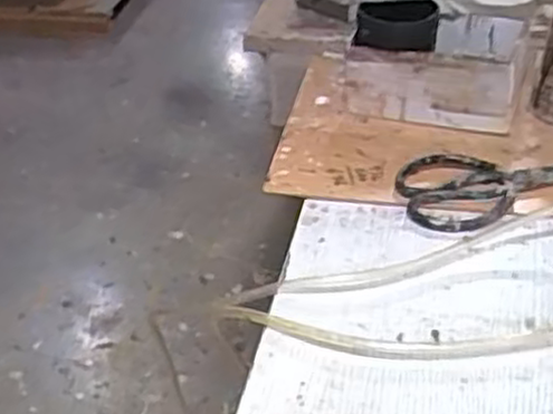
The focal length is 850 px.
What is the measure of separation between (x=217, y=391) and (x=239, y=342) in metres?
0.124

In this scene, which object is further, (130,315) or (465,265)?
(130,315)

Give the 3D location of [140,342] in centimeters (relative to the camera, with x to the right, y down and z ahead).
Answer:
(-31.0, 30.8, 190.7)

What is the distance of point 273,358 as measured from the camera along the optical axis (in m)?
0.626

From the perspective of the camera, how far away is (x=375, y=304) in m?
0.668

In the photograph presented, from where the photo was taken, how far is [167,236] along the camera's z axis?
2.183 metres

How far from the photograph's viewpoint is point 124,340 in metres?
1.920

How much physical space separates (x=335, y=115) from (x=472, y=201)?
19.9 cm

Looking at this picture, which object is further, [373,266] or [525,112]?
[525,112]

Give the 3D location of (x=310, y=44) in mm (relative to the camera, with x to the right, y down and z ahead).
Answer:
(40, -194, 1018)

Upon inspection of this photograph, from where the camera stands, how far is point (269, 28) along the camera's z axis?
106.8 centimetres

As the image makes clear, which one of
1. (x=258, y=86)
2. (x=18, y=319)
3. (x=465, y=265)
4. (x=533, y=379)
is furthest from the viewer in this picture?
(x=258, y=86)

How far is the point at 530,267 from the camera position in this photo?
686 millimetres

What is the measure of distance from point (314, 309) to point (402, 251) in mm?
99

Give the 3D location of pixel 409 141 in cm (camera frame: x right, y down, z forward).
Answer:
(13.2, -6.5, 84.8)

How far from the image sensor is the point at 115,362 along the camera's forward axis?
6.002 feet

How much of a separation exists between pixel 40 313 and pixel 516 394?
1.584 meters

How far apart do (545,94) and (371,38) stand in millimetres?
185

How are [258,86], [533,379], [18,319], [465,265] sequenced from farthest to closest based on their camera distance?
[258,86] > [18,319] > [465,265] > [533,379]

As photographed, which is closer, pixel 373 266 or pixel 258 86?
pixel 373 266

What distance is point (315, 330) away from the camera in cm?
63.6

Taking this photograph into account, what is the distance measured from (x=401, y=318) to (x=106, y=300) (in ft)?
4.749

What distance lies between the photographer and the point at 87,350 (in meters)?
1.854
